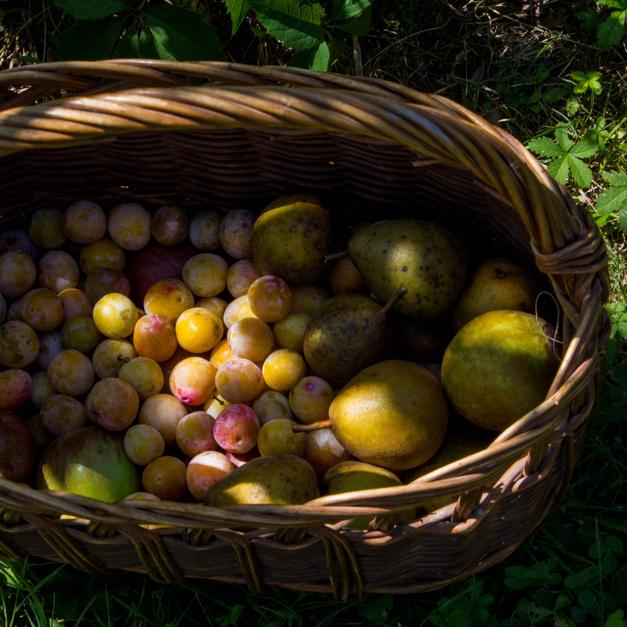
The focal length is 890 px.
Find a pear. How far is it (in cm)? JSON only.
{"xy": [412, 265], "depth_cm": 56.0}
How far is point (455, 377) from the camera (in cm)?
52.4
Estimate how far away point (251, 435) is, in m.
0.569
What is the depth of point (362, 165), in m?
0.615
